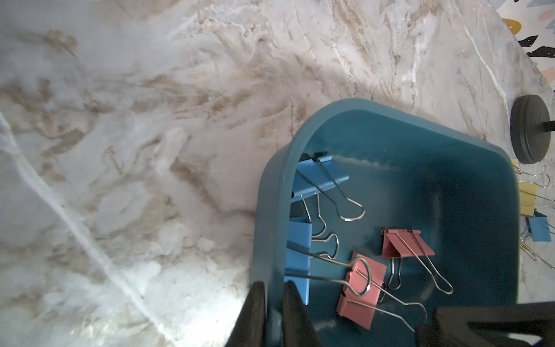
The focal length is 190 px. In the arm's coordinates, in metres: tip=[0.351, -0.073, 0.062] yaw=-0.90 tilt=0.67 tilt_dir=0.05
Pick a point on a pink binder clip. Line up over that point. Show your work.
Pink binder clip: pixel (403, 242)
Where the gripper would land: (245, 256)
Gap right in the picture ≈ 0.159 m
Gap up in the picture ≈ -0.004 m
Picture right, in the arm's axes = (cos(yaw), sin(yaw)) = (cos(-0.90), sin(-0.90)) = (0.622, -0.783)
Picture up, in the arm's axes = (-sin(yaw), cos(yaw)) = (0.783, 0.622)
Move = gap right · picture right + gap up · picture up = 0.159 · (0.622, -0.783) + (-0.004) · (0.783, 0.622) = (0.096, -0.127) m
Target = tip + move = (0.351, -0.073) + (0.096, -0.127) = (0.447, -0.200) m
Length of the move = √(0.096² + (-0.127)²) = 0.159 m
Lined up before moving (within 0.02 m)? 0.159 ≥ 0.02, so no
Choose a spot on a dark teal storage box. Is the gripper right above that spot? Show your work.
Dark teal storage box: pixel (432, 181)
Where the gripper would land: (245, 256)
Gap right in the picture ≈ 0.211 m
Gap up in the picture ≈ 0.055 m
Picture right, in the arm's axes = (cos(yaw), sin(yaw)) = (cos(-0.90), sin(-0.90)) = (0.622, -0.783)
Picture up, in the arm's axes = (-sin(yaw), cos(yaw)) = (0.783, 0.622)
Move = gap right · picture right + gap up · picture up = 0.211 · (0.622, -0.783) + 0.055 · (0.783, 0.622) = (0.174, -0.131) m
Target = tip + move = (0.351, -0.073) + (0.174, -0.131) = (0.525, -0.204) m
Length of the move = √(0.174² + (-0.131)²) = 0.218 m
Lined up (within 0.02 m)? 0.218 ≥ 0.02, so no
